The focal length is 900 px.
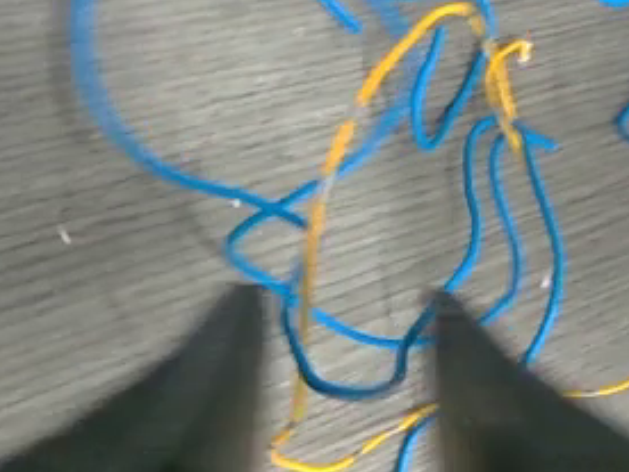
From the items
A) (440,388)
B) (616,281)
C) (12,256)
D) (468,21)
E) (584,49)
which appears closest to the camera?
(440,388)

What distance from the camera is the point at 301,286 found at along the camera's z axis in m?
0.196

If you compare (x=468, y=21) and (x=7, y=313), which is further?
(x=468, y=21)

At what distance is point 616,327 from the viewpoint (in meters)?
0.254

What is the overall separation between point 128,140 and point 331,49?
0.152ft

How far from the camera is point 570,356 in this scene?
24.7 centimetres

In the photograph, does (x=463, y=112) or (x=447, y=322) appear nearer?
(x=447, y=322)

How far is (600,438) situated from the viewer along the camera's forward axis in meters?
0.084

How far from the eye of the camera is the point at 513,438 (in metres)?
0.083

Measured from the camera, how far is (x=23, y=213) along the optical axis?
0.162m

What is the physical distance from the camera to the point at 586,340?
24.9 cm

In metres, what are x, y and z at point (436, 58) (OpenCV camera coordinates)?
(0.027, -0.040, 0.198)

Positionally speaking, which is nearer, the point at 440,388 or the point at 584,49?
the point at 440,388

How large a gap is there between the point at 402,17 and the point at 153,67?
56 mm

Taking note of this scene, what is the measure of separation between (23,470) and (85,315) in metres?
0.098

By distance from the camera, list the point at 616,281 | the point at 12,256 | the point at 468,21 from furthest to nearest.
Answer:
1. the point at 616,281
2. the point at 468,21
3. the point at 12,256

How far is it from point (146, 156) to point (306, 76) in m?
0.037

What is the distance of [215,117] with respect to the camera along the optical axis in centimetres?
17.5

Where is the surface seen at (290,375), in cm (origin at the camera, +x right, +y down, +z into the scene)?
(-0.5, 3.1, 20.0)

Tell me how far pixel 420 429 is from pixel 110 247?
9.6 cm

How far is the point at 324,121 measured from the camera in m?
0.188

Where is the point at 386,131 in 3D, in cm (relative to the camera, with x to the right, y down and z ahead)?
(1.6, -2.3, 19.6)

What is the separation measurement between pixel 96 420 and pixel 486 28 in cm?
14.3
